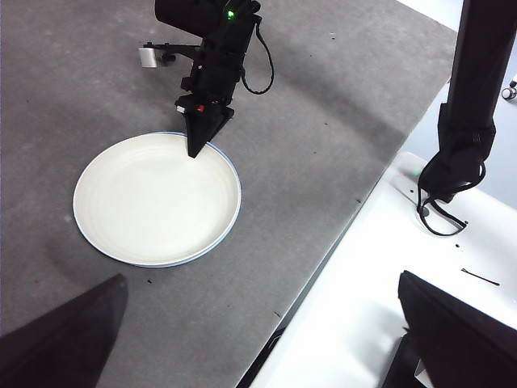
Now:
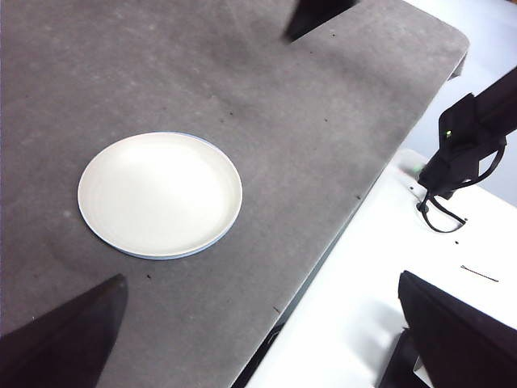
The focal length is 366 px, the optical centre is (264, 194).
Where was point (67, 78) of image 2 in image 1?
[67, 83]
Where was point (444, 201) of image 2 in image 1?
[445, 204]
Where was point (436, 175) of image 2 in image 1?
[436, 177]
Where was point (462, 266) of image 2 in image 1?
[463, 269]
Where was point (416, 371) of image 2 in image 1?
[417, 375]
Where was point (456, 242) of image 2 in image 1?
[457, 246]
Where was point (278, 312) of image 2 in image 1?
[279, 317]
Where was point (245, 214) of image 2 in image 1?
[246, 218]
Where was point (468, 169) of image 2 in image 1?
[468, 171]
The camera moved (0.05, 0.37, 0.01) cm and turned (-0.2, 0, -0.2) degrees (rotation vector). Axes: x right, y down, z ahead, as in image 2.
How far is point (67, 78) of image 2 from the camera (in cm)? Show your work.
Same point in image 1: (67, 83)
Lens distortion: small
With the camera's turn undone = (67, 83) rotated by (0.2, 0, 0.2) degrees = (67, 81)
Disparity in y = 81 - 78 = 3 px, too small to triangulate
Depth by eye ~ 59.2 cm
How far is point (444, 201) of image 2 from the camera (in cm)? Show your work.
Same point in image 1: (445, 204)
Lens distortion: small
With the camera's turn undone = (445, 204) rotated by (0.2, 0, 0.2) degrees = (445, 203)
Disparity in y = 203 - 201 = 2 px, too small to triangulate
Depth by eye ~ 58.8 cm
